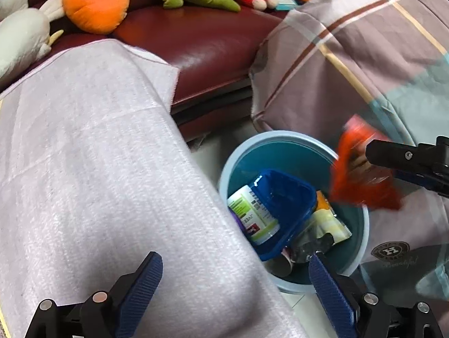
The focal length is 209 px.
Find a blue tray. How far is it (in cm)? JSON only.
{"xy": [284, 210], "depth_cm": 37.4}
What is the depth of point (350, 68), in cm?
24.6
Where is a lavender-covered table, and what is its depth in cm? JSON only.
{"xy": [87, 183], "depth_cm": 14.9}
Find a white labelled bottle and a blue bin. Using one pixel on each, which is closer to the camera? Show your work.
White labelled bottle: pixel (252, 214), depth ≈ 31.6 cm
Blue bin: pixel (363, 224), depth ≈ 27.4 cm
Compare the depths: 27.4 < 31.6
Answer: blue bin
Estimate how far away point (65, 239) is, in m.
0.13
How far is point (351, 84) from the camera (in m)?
0.25
